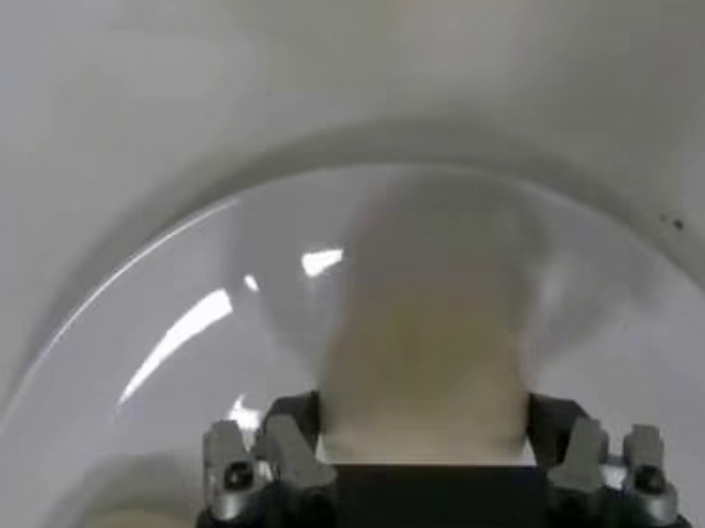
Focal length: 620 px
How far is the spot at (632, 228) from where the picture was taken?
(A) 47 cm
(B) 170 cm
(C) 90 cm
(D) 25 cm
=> D
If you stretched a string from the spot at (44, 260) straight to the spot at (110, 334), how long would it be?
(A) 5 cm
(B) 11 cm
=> A
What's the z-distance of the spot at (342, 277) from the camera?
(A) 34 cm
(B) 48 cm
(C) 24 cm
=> C
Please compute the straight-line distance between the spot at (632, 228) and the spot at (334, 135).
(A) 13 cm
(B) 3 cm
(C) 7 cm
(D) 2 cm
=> A
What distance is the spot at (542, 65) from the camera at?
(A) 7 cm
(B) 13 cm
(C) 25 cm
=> C
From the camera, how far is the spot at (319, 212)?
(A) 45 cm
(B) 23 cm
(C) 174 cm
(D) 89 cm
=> B
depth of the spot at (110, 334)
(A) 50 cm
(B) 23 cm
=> B
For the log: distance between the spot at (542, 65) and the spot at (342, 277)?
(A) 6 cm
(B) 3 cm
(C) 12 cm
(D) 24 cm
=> C
